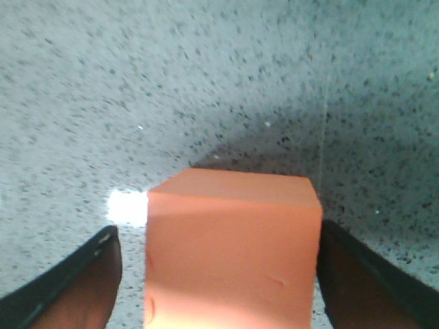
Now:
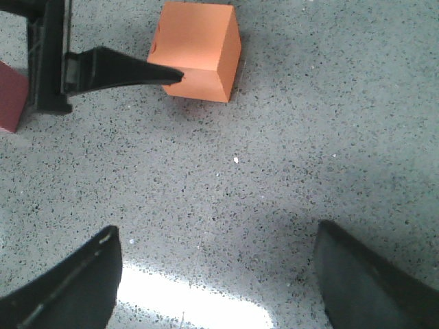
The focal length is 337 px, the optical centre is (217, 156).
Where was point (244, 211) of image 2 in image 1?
out of view
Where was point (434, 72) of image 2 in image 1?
out of view
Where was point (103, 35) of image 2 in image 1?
[28, 161]
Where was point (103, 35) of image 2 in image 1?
[28, 160]
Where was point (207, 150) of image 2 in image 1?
out of view
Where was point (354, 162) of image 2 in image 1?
out of view
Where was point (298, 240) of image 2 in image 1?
out of view
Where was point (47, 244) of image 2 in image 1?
out of view
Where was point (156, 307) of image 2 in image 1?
out of view
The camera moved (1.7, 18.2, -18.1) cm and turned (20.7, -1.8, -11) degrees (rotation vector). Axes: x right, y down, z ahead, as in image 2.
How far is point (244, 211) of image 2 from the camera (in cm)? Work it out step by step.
Match in image 1: out of view, so can't triangulate
Depth ≈ 28.7 cm
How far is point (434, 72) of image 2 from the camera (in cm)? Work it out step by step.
Match in image 1: out of view, so can't triangulate
Depth ≈ 29.2 cm
